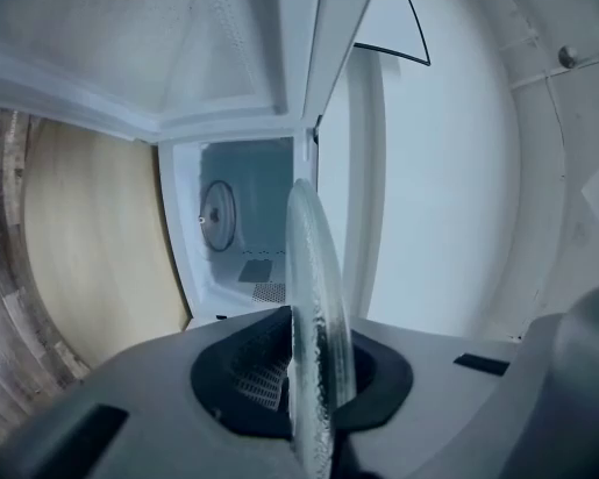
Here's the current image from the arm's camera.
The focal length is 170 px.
Point <394, 131> has a depth from the camera of 0.792 m.
Point <197, 166> appears at a camera distance of 0.281 m.
Point <379, 198> lies at a distance from point <170, 144> of about 0.993 m.
Point <197, 193> is at a depth of 0.302 m.
Of point <170, 144> and point <379, 198>, the shallower in depth is point <170, 144>.
